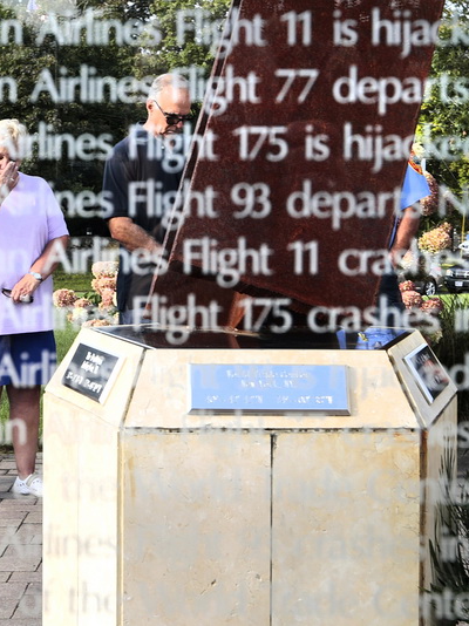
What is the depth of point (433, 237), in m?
7.305
